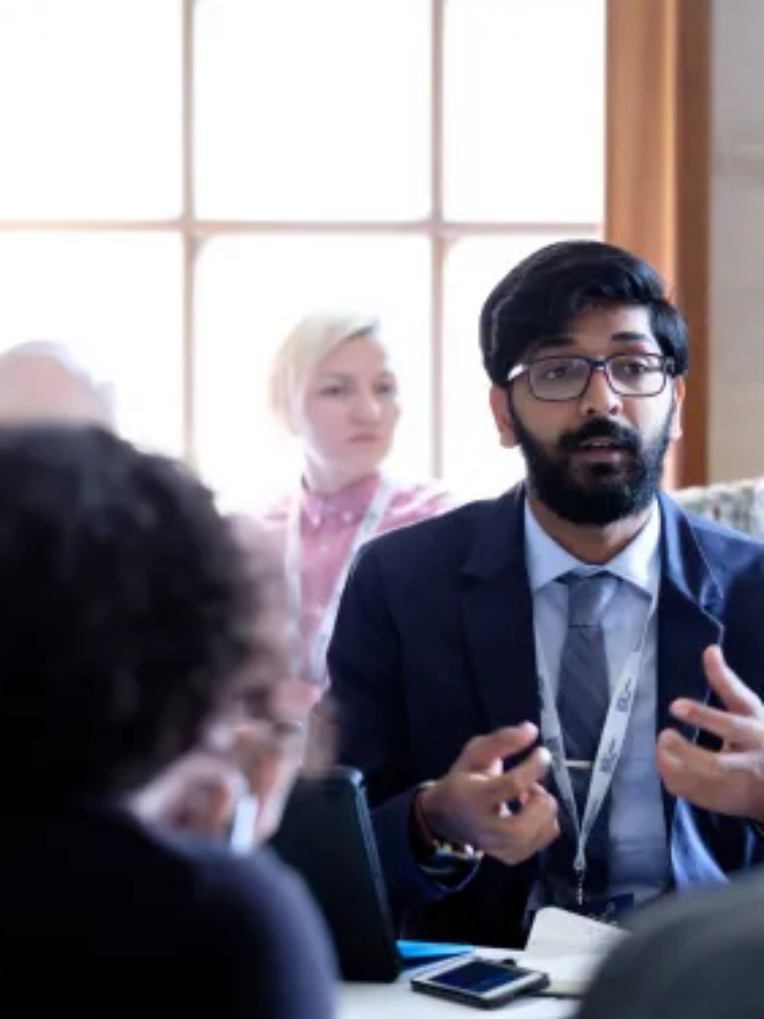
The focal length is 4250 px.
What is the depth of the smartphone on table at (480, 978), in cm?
424.2
